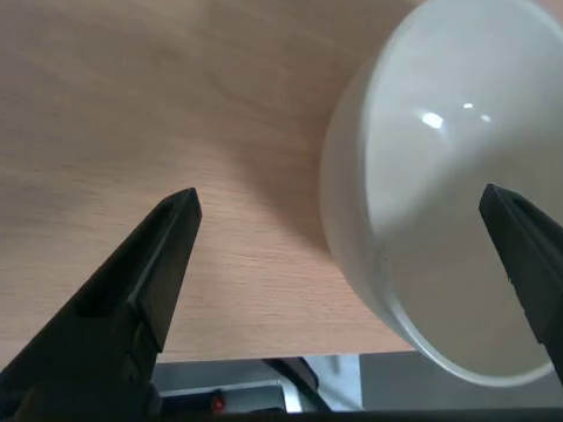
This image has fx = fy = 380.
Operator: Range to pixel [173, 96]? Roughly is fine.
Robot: 6 in.
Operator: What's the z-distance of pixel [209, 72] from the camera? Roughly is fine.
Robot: The camera is 6 in from pixel [209, 72].
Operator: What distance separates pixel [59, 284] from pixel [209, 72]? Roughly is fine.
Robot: Approximately 4 in.
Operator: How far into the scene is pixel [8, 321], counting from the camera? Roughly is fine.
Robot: The depth is 5 in.
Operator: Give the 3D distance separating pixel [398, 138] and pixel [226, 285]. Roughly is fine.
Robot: Looks like 4 in.
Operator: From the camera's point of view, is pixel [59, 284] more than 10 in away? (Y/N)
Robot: N
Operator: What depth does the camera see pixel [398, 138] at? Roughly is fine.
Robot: Its depth is about 7 in.
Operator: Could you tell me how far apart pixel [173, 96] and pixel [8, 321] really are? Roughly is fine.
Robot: I get 4 in.
